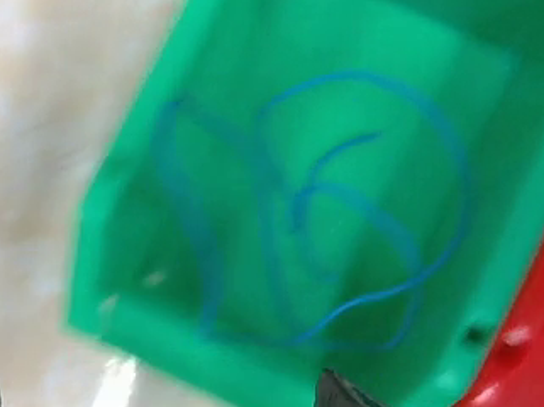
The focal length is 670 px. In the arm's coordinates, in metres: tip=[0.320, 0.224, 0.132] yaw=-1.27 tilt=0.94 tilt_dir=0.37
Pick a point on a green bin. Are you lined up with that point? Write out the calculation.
Green bin: pixel (385, 78)
Going straight down, the gripper lands at: (184, 371)
Gap right in the image ≈ 0.077 m
Gap up in the image ≈ 0.113 m
Image right, in the arm's axes = (cos(yaw), sin(yaw)) = (cos(-1.27), sin(-1.27)) = (0.296, -0.955)
Image up, in the arm's axes = (-sin(yaw), cos(yaw)) = (0.955, 0.296)
Move = gap right × image right + gap up × image up = 0.077 × (0.296, -0.955) + 0.113 × (0.955, 0.296) = (0.131, -0.040) m
Goal = tip + move = (0.320, 0.224) + (0.131, -0.040) = (0.451, 0.184) m
Length of the move = √(0.131² + (-0.040)²) = 0.137 m
Lined up (within 0.02 m)? 0.137 ≥ 0.02, so no
